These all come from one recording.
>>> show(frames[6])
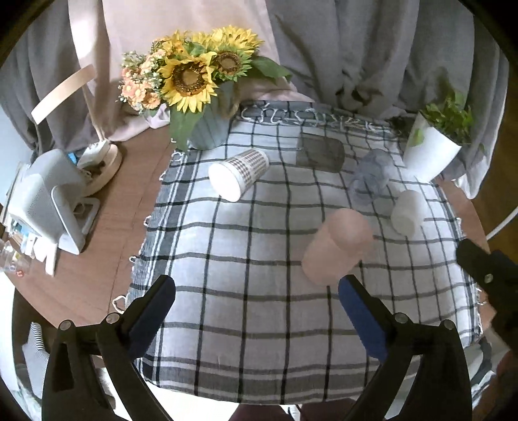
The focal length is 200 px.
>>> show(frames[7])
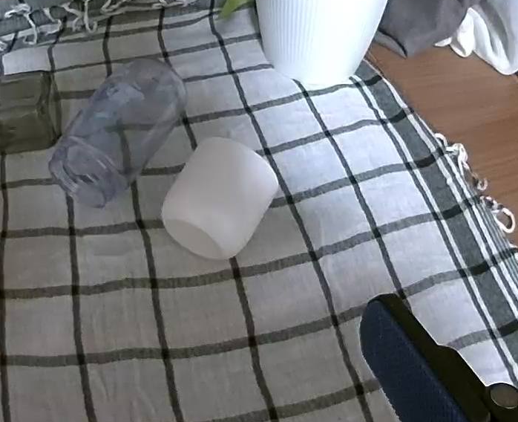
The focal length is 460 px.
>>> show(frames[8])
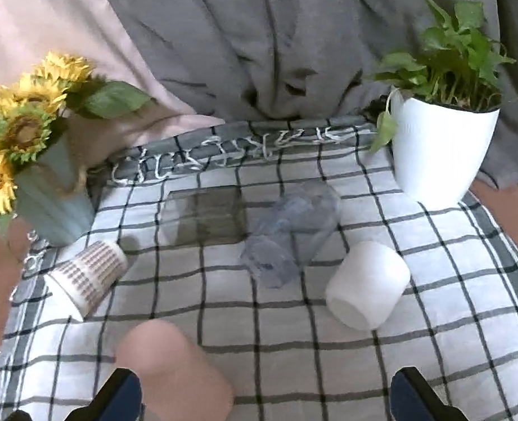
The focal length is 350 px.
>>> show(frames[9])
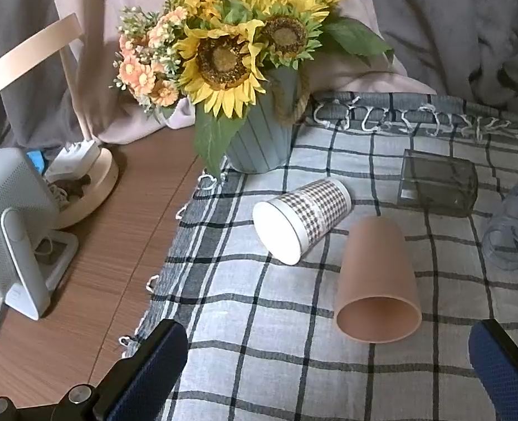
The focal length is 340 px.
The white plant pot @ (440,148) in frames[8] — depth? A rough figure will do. Approximately 36 cm
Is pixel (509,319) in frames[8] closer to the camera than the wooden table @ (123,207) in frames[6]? Yes
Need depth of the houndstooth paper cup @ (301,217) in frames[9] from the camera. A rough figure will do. Approximately 33 cm
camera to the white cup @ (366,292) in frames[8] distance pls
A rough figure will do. Approximately 28 cm
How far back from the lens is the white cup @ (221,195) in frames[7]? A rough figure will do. Approximately 29 cm
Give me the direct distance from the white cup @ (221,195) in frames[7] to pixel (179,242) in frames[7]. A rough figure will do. Approximately 6 cm
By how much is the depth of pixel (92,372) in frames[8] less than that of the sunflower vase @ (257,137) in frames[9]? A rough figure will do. 12 cm
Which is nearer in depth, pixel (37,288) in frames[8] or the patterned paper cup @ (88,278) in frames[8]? The patterned paper cup @ (88,278) in frames[8]
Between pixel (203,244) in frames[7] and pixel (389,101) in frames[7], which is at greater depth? Pixel (389,101) in frames[7]
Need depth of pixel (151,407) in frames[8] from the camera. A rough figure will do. Approximately 21 cm
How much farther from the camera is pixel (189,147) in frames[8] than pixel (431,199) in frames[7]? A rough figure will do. 19 cm
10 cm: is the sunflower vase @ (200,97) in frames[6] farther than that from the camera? Yes
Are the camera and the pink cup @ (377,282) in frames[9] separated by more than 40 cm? No
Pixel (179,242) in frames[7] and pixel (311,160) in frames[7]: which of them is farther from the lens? Pixel (311,160) in frames[7]
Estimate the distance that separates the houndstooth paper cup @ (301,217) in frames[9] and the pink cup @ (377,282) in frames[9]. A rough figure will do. Approximately 11 cm
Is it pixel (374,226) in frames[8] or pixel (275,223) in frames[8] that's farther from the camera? Pixel (374,226) in frames[8]
